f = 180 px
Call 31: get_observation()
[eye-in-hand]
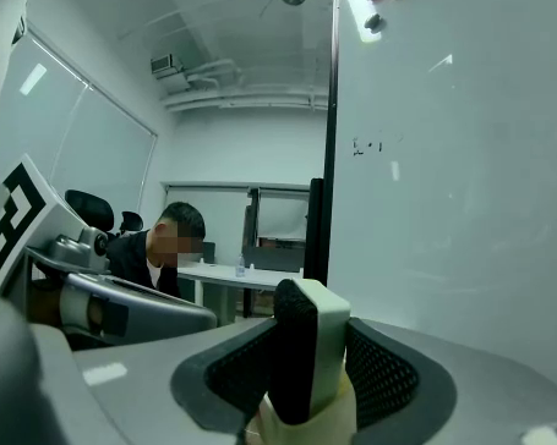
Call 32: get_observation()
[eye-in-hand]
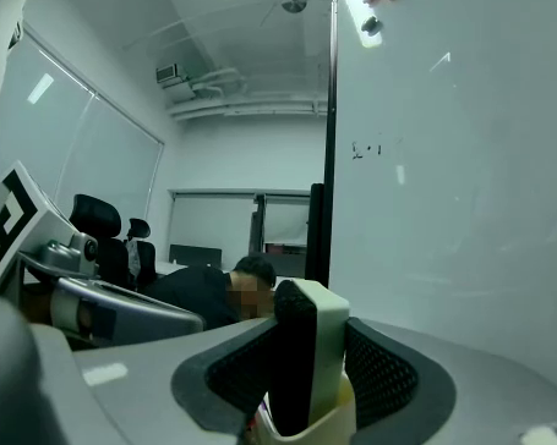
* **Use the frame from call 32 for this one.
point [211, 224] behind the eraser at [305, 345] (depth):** 239.9 centimeters
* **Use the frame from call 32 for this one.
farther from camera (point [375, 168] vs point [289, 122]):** Point [289, 122]
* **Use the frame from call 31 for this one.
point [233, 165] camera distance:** 237.2 centimeters
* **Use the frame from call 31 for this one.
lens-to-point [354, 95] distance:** 20.6 centimeters
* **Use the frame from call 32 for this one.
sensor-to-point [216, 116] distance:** 264.4 centimeters
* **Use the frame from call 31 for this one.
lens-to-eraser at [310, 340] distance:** 7.9 centimeters
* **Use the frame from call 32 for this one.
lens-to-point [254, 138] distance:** 243.8 centimeters
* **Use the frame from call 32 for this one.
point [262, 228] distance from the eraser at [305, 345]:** 232.0 centimeters
